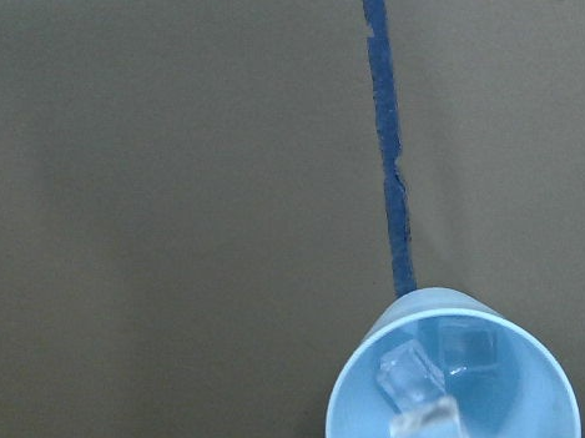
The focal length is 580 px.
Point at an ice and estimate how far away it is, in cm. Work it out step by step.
Pixel: (413, 381)
Opposite edges: (388, 394), (431, 361)
Span in the image = sqrt((431 - 388)**2 + (394 - 361)**2) = 54 px
True span ~ 2.3 cm
Distance from the camera = focal length * true span / span in the image = 580 * 2.3 / 54 = 24.7 cm
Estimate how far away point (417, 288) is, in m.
0.257
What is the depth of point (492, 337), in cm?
24.9
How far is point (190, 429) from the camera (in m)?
0.266
